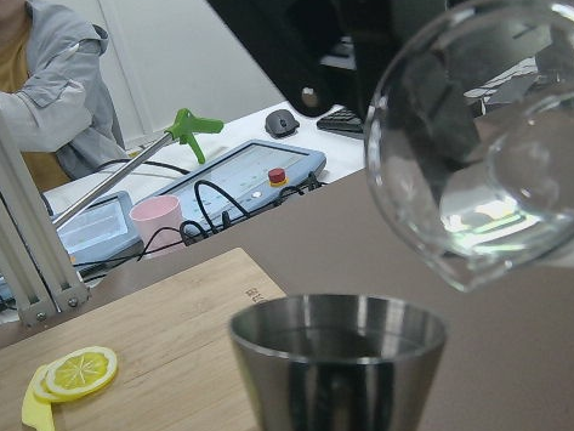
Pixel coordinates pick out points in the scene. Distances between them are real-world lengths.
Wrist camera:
Q1. Measure the straight-line distance from point (226, 318) to point (444, 260).
A1. My estimate is 38.9 cm.

Q2. Can you tell how far point (447, 26) is from the camera?
A2. It's about 12.0 cm away.

Q3. what is distance between point (447, 26) and point (295, 400)
A3. About 8.3 cm.

Q4. I'm wondering how far point (456, 185) is from point (356, 420).
A4. Around 5.7 cm.

